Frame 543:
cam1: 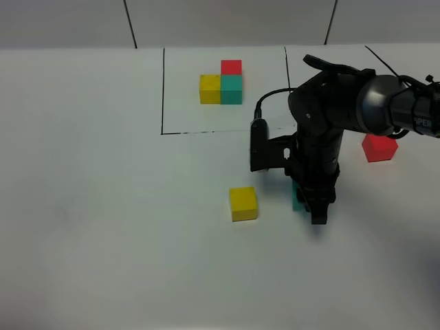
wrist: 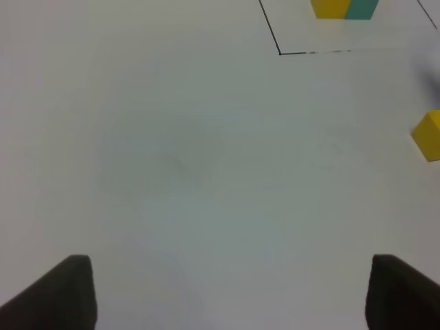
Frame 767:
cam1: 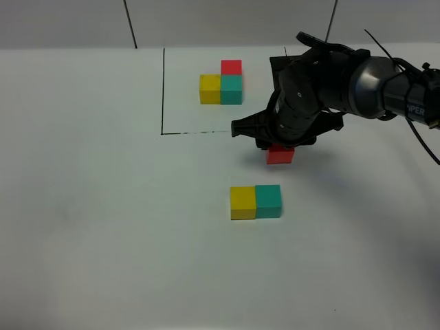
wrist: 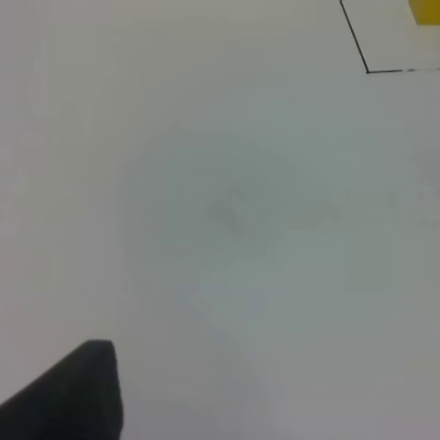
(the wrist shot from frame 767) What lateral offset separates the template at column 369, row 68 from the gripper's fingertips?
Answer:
7.1 centimetres right.
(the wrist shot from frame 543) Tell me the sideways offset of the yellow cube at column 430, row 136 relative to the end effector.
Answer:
20.9 centimetres right.
